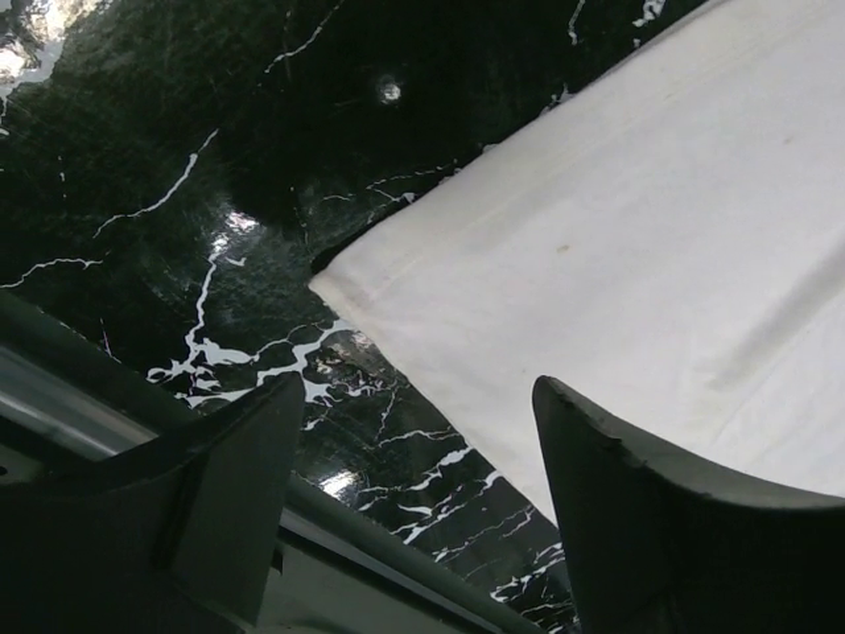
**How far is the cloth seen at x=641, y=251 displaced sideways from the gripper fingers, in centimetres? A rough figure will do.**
right by 9

